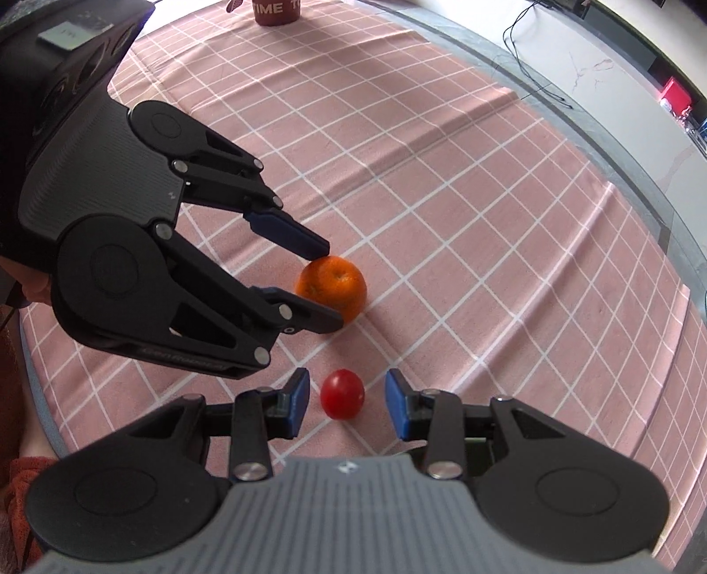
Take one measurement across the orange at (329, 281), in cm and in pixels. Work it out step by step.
Real span ≈ 4.0 cm
Edge pixels: (305, 267), (365, 303)
Apparent span = √((365 - 305)² + (303 - 267)²) = 70 px
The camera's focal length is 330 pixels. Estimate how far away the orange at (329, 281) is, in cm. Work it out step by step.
Distance = focal length · real span / apparent span = 330 · 4.0 / 70 = 18.9 cm
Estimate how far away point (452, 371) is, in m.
0.204
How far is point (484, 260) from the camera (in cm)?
23.3
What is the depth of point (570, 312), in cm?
22.4
